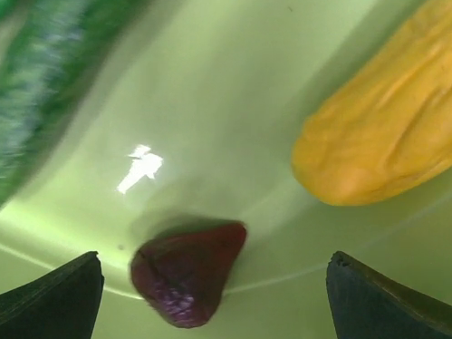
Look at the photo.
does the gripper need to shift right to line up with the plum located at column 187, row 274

No

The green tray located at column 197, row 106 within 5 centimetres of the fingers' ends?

No

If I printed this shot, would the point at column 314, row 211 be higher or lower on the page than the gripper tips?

Higher

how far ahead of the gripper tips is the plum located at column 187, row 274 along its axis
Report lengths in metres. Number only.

0.016

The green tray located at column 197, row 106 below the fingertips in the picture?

No

